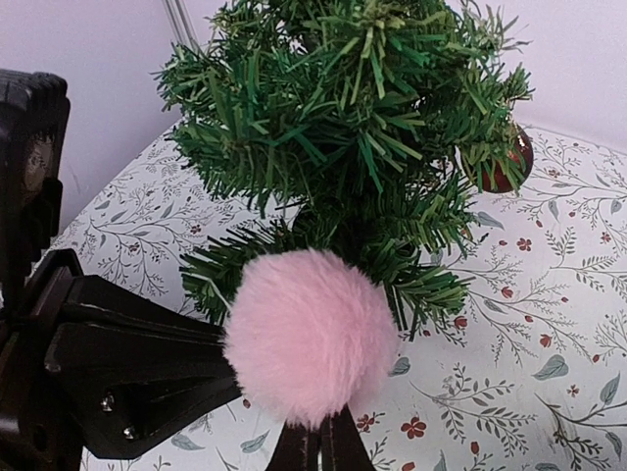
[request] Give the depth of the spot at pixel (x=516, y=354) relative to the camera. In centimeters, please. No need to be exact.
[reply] approximately 22 cm
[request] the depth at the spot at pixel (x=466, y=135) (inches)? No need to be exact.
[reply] approximately 4 in
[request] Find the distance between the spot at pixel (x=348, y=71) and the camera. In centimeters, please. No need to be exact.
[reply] approximately 9 cm
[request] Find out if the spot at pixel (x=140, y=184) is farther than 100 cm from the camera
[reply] no
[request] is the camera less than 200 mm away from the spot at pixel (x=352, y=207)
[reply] yes
